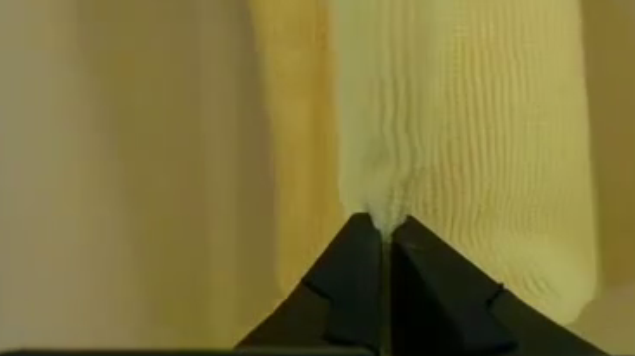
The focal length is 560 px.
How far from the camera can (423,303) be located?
2.94 inches

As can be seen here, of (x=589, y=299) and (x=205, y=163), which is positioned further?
(x=205, y=163)

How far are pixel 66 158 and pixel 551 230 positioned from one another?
5.88 inches

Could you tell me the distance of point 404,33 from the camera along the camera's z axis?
0.132m

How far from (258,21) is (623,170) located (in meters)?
0.116

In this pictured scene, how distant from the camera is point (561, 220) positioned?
0.491ft

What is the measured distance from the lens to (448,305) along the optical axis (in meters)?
0.069

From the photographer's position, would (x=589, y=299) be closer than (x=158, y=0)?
Yes

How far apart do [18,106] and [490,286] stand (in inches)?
6.68

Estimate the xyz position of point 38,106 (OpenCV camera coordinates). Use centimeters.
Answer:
(-9.1, -2.4, 18.5)

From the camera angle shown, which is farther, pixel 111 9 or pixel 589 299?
pixel 111 9

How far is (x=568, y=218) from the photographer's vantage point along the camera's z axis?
0.494ft

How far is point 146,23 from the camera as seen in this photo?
17.8 cm

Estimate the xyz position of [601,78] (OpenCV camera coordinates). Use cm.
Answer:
(8.1, -2.9, 15.6)

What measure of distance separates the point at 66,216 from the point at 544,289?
147mm

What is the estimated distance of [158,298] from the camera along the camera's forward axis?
0.180 metres

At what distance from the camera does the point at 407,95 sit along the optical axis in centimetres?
13.2

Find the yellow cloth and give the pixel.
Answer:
(372, 203)
